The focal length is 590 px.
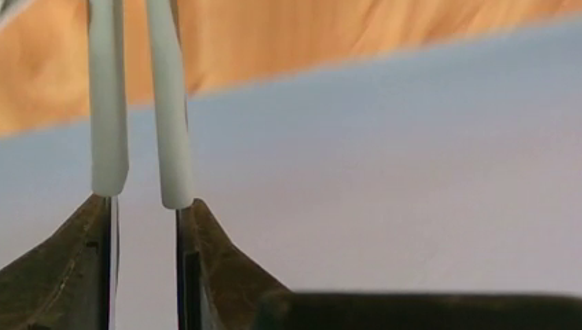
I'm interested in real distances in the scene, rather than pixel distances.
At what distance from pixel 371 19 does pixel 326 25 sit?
0.031 meters

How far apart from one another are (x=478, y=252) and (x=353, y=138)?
11.6cm

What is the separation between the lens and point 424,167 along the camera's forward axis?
0.459 meters

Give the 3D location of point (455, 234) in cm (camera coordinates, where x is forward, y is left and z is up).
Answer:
(43.6, -10.9, -4.7)

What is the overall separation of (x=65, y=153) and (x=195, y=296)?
391mm

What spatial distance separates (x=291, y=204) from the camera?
43.7cm

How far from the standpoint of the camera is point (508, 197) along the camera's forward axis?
1.481ft

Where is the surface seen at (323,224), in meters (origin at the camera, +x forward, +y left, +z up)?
(0.432, -0.020, -0.042)

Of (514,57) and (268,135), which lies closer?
(268,135)

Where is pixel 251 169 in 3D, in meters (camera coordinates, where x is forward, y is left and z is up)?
(0.448, 0.031, -0.003)

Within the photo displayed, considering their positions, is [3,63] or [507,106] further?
[507,106]

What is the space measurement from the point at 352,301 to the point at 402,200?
41.6 centimetres

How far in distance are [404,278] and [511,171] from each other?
11.6 centimetres

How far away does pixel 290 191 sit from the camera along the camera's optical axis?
1.449ft

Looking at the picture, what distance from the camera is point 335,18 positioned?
383 mm

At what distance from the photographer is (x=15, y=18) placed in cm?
30.0

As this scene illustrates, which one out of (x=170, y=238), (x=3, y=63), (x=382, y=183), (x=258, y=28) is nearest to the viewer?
(x=3, y=63)

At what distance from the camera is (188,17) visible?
341mm

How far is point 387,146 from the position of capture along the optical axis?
46.5cm

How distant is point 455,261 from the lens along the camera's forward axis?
42.7cm

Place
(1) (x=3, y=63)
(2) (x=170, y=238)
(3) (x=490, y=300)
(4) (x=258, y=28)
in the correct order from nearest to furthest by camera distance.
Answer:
(3) (x=490, y=300), (1) (x=3, y=63), (4) (x=258, y=28), (2) (x=170, y=238)

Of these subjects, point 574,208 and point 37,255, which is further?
point 574,208

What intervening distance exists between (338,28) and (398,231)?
0.147m
